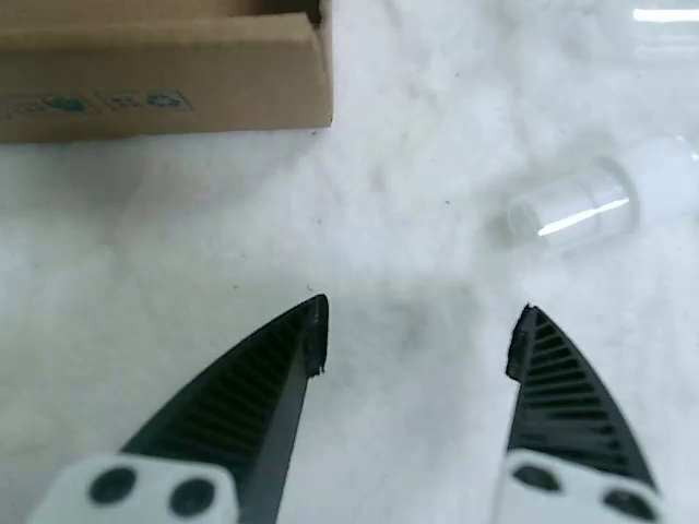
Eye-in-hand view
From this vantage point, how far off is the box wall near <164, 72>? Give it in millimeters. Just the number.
118
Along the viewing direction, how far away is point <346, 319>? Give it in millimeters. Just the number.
160
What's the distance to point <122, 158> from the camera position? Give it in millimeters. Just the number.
159
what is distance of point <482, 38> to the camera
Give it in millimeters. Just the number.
167
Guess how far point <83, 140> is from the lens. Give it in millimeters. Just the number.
159
